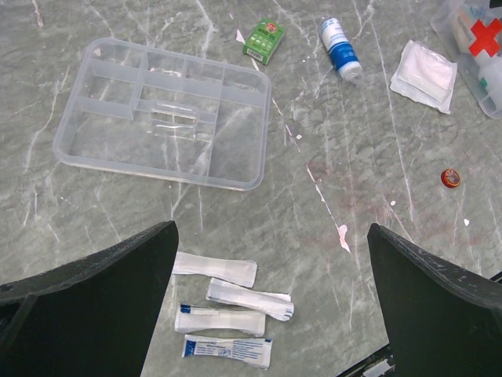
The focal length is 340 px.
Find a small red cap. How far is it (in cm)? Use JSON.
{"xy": [451, 178], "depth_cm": 45.2}
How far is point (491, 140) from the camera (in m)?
0.503
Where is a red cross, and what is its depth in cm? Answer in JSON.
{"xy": [485, 43], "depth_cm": 50.2}
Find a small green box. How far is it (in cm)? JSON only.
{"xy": [262, 43], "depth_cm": 43.7}
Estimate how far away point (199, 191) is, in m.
0.366
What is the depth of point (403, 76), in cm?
49.3
